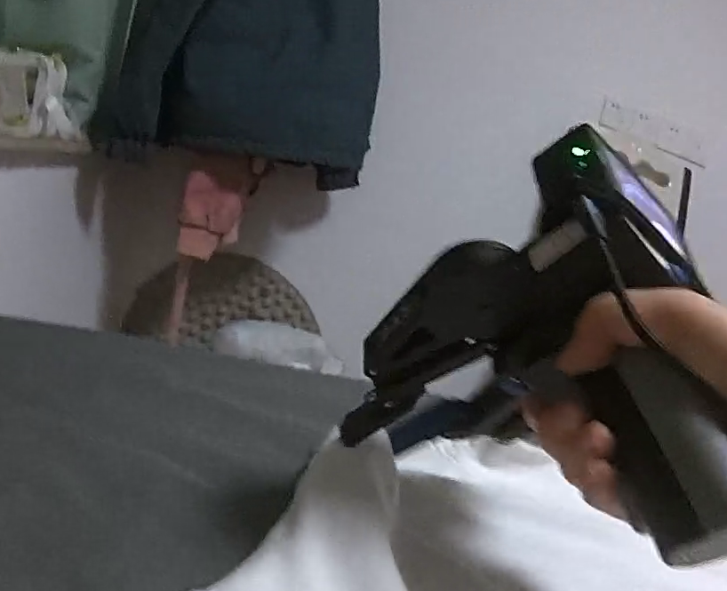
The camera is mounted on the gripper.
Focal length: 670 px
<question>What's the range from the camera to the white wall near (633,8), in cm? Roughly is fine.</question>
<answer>149 centimetres</answer>
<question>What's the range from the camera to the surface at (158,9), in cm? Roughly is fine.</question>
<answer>107 centimetres</answer>
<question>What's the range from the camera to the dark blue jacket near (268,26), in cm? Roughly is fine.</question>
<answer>113 centimetres</answer>
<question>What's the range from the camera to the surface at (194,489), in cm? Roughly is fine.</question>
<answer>33 centimetres</answer>
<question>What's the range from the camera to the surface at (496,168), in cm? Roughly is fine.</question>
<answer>156 centimetres</answer>
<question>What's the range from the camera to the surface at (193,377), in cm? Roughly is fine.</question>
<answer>49 centimetres</answer>
